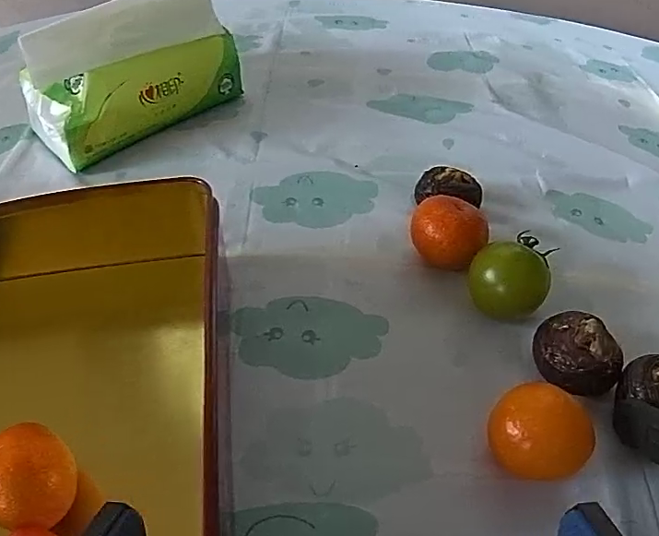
[request] Does the green tissue pack at [130, 91] or the dark brown fruit at [657, 387] sit farther from the camera?
[reply] The green tissue pack.
[request] Does the spot at pixel [629, 453] or the gold toffee tin at [61, 244] sit farther from the camera?
[reply] The gold toffee tin at [61, 244].
[request] Does the spot at pixel [547, 109] or the spot at pixel [347, 267] sit farther from the camera?
[reply] The spot at pixel [547, 109].
